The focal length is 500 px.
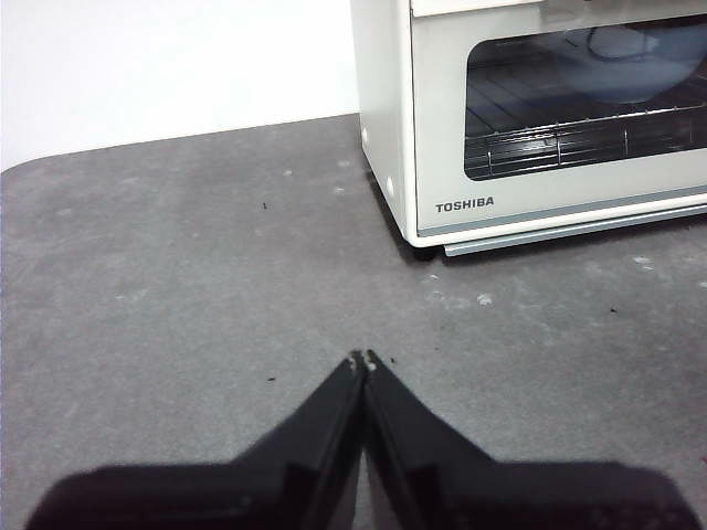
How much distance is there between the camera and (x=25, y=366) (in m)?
0.33

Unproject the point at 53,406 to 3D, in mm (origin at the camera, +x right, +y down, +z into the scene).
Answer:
(-180, 83, 294)

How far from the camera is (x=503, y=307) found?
335mm

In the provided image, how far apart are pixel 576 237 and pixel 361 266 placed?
171 mm

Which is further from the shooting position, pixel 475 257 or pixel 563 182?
pixel 475 257

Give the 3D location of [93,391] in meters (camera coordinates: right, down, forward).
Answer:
(-0.161, 0.076, 0.302)

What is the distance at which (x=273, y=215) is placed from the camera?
481 millimetres

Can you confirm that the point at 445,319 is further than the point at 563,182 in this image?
No

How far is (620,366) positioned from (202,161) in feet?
1.70

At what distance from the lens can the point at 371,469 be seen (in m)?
0.11

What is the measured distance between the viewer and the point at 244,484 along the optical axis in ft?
0.18

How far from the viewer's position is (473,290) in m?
0.35

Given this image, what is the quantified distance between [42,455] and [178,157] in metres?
0.45

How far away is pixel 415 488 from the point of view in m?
0.06

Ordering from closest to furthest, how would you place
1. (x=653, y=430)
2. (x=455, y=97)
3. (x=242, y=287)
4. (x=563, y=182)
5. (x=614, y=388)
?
(x=653, y=430) → (x=614, y=388) → (x=455, y=97) → (x=563, y=182) → (x=242, y=287)

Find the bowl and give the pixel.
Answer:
(634,67)

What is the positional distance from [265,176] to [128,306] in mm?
243

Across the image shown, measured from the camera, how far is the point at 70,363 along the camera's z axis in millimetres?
325
